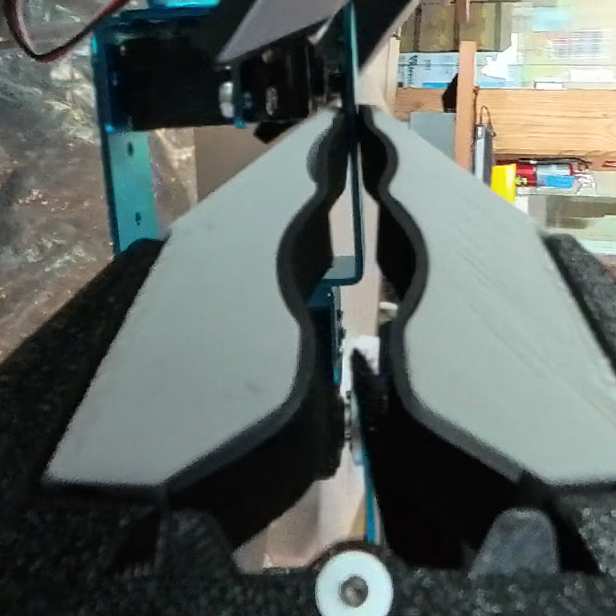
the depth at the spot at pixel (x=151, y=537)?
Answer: About 67 mm.
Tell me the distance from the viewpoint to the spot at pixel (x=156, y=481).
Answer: About 70 mm.
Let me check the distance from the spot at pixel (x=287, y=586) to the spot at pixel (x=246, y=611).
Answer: About 4 mm.
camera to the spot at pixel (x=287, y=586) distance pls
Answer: About 58 mm.
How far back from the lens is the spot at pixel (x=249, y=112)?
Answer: About 132 mm.
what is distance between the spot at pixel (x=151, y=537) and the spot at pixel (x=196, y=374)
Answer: About 18 mm.
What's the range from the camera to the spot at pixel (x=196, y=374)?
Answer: About 79 mm.
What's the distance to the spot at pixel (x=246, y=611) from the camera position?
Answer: About 57 mm.
